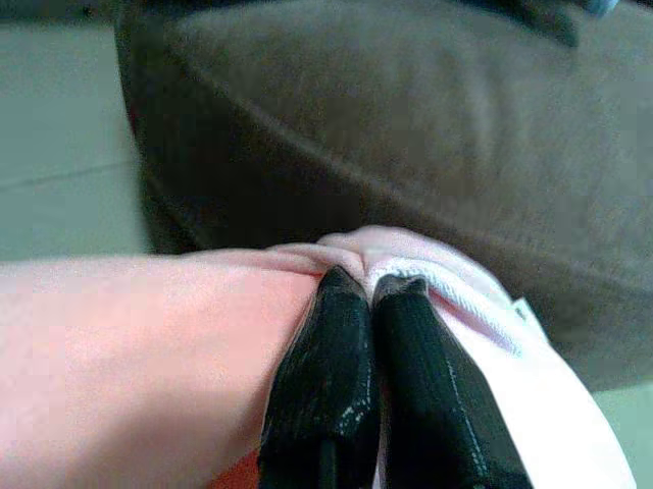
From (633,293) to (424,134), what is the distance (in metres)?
0.13

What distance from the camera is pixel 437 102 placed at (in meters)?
0.21

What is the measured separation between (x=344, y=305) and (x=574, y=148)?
0.602 feet

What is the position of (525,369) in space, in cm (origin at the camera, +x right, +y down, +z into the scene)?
(5.4, 3.5, 11.4)

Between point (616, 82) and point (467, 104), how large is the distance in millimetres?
98

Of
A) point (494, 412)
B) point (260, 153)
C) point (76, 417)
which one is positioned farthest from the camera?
point (260, 153)

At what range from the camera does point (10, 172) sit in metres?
0.60

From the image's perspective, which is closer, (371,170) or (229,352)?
(229,352)

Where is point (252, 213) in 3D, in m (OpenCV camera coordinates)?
(-0.050, -0.020, 0.262)

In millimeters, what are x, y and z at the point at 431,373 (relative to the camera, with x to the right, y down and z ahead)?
(15, 20, 62)

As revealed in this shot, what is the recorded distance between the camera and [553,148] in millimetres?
200

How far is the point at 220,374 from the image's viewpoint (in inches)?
3.38

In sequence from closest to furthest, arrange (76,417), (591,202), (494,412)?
1. (494,412)
2. (76,417)
3. (591,202)

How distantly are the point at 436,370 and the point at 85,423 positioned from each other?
0.07 metres

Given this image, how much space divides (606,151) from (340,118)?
135mm

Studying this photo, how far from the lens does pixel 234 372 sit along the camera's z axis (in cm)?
8.5

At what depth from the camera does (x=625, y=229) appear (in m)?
0.20

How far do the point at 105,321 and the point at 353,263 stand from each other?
0.06 m

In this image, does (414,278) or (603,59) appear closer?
(414,278)

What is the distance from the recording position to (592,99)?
21.9cm

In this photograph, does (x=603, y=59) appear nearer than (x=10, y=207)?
Yes

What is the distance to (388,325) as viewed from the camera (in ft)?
0.24

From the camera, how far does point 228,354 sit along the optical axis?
0.09 m
